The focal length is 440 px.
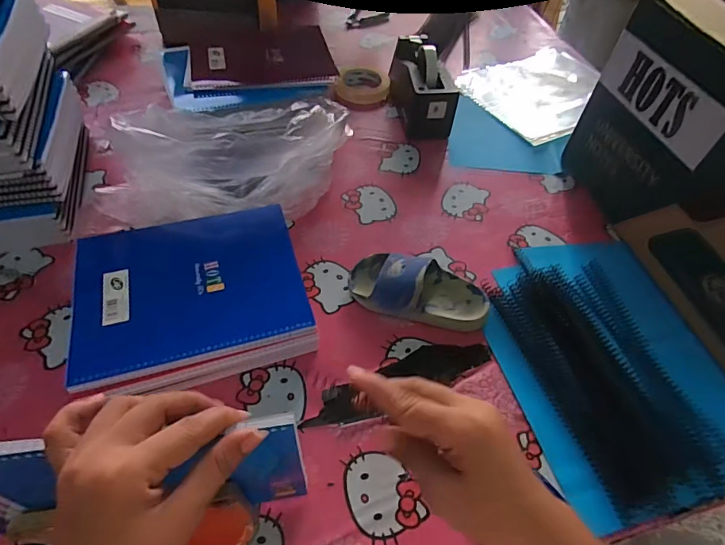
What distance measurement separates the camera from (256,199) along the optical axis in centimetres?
62.6

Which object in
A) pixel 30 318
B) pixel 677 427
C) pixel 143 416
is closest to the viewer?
pixel 143 416

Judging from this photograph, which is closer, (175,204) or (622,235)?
(175,204)

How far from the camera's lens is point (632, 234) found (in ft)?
2.140

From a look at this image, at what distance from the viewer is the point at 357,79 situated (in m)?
0.910

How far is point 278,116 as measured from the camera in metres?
0.730

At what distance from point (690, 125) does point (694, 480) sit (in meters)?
0.407

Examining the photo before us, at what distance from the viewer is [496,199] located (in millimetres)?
712

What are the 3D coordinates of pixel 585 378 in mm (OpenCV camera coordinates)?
(263, 125, 521)

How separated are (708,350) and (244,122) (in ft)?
2.376

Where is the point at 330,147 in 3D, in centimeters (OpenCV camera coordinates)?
(-4.8, -18.5, 65.6)

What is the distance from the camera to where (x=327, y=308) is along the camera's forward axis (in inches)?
22.48

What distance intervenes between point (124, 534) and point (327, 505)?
256 mm

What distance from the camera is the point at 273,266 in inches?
21.18

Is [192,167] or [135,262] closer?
[135,262]

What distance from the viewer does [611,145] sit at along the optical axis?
0.662m

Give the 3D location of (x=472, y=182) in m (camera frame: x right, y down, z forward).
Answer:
(0.184, -0.151, 0.742)

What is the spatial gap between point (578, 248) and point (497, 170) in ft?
0.660

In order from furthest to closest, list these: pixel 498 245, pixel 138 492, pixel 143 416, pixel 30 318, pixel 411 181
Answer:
pixel 411 181, pixel 498 245, pixel 30 318, pixel 143 416, pixel 138 492

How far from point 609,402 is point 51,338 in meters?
0.651

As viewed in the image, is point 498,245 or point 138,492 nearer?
point 138,492

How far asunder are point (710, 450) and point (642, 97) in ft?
1.464

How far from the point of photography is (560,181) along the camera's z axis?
749 millimetres
